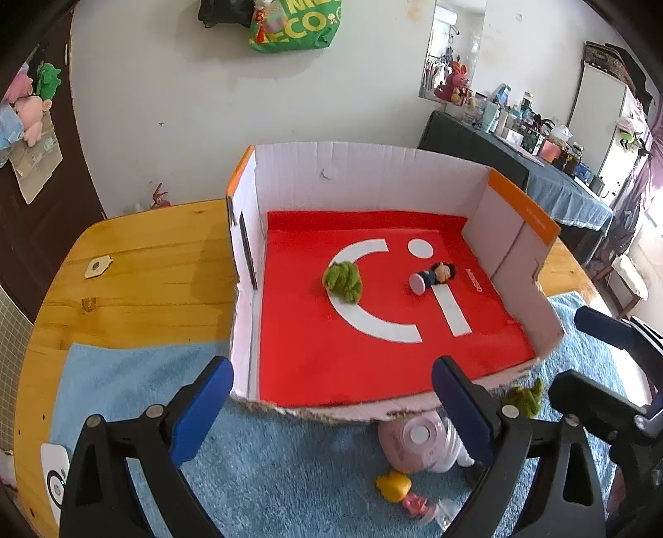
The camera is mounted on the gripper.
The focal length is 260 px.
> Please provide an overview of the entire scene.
A wooden table partly covered by a blue towel stands in a room with pale walls, with small toys and other items resting on it. Black gripper parts extend into the foreground, while a cloth-covered table crowded with assorted bottles and containers stands in the background beneath a mirror.
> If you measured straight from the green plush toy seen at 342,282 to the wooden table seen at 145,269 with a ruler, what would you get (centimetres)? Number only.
23.7
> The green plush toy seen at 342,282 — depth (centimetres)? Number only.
21.8
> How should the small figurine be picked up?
Grip it gently around its body.
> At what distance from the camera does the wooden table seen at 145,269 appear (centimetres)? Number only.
24.7
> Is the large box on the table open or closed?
The box is open at the top, leaving its interior visible.
